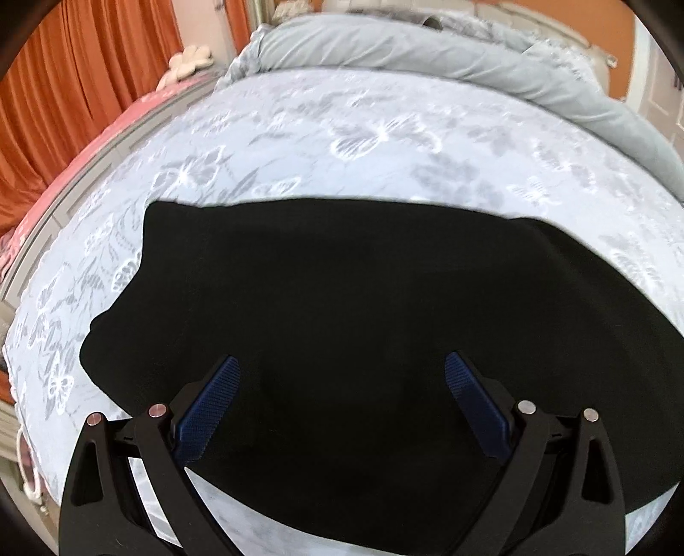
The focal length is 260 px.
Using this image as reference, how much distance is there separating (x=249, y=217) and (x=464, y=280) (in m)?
0.149

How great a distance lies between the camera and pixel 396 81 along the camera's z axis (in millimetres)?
488

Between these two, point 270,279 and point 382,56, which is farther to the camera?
point 382,56

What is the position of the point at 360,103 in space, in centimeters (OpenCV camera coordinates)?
(3.6, -30.7, 39.0)

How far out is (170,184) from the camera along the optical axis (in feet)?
0.955

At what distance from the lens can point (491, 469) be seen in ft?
0.294

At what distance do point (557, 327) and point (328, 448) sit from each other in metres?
0.148

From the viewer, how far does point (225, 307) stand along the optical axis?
0.477 feet

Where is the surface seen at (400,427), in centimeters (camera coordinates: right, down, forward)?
(2.8, 7.1, 10.8)

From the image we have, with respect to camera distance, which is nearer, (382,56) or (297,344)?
(297,344)

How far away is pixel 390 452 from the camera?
0.102 m

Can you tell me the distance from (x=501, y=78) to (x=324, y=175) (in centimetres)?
66.0

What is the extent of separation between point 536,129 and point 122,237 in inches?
27.35

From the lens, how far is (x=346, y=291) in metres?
0.145

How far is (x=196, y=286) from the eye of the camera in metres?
0.154

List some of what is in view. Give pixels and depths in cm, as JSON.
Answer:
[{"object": "black pants", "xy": [364, 308], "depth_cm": 14.0}, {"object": "butterfly-print bed", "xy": [384, 141], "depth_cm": 29.4}]

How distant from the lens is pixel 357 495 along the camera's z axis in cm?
9.0

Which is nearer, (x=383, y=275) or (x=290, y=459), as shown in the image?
(x=290, y=459)
